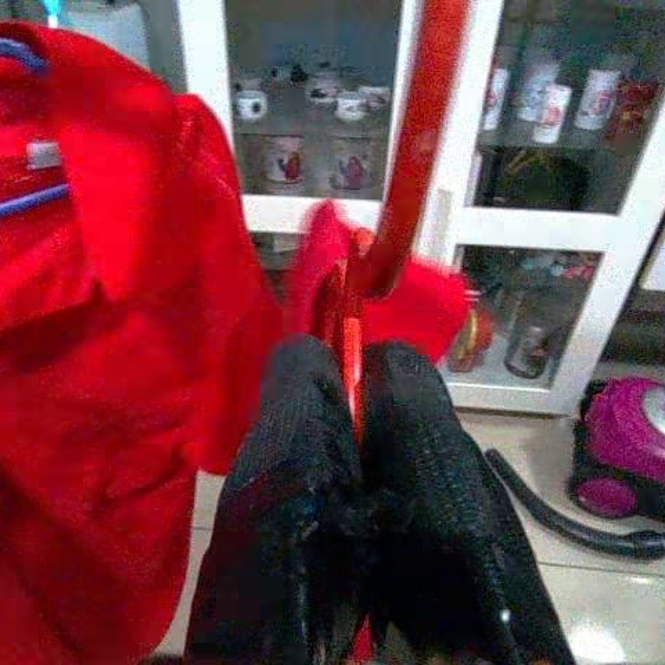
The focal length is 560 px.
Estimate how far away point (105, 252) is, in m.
0.27
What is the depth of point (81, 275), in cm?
30.1
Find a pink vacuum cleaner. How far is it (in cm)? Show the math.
Location: (657, 456)
Opposite edges: (617, 380), (617, 554)
Size in the image = 554 - 380 = 174 px
Physical size: about 27.5 cm
Distance from the camera = focal length * physical size / size in the image = 560 * 27.5 / 174 = 88.5 cm
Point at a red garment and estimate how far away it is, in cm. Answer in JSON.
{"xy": [63, 353], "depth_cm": 33.3}
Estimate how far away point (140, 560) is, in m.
0.44
